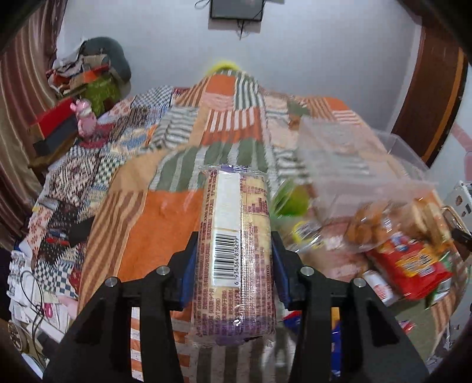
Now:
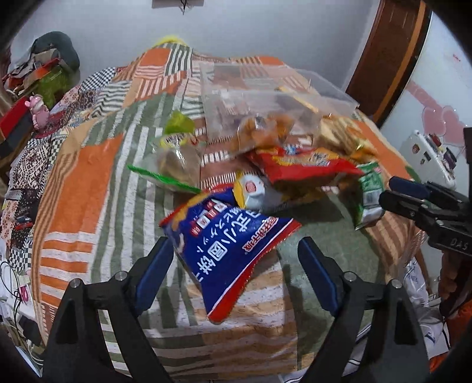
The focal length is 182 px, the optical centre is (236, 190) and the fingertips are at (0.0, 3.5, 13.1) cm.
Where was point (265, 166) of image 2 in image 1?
[391, 271]
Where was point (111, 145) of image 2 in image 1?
[194, 199]
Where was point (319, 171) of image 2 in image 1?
[429, 282]
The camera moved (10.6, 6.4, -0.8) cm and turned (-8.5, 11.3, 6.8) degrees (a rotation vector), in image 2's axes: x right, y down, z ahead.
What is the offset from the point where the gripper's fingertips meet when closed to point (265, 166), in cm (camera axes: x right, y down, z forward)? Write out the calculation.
Same point in image 1: (391, 271)
Lens distortion: too large to triangulate
Depth ≈ 15.2 cm
Right of the camera = (x − centre x) × depth ÷ focal length = (265 − 236) × 15.2 ÷ 182 = 2.4 cm
Down from the camera = (y − centre y) × depth ÷ focal length = (166 − 190) × 15.2 ÷ 182 = -2.0 cm
Offset = (right, down, depth) − fingertips = (2.4, -2.0, 15.2) − (0.0, 3.5, 13.1) = (2.4, -5.5, 2.1) cm
Is that point where the fingertips would close? no
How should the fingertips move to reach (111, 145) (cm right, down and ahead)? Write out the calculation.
Same point in image 1: (194, 199)
Lens distortion: too large to triangulate
Depth ≈ 24.9 cm
Right of the camera ≈ -21.4 cm
Down from the camera ≈ -7.7 cm
Offset = (right, down, depth) − fingertips = (-21.4, -7.7, 24.9) − (0.0, 3.5, 13.1) = (-21.4, -11.2, 11.8) cm
Is that point where the fingertips would close? no
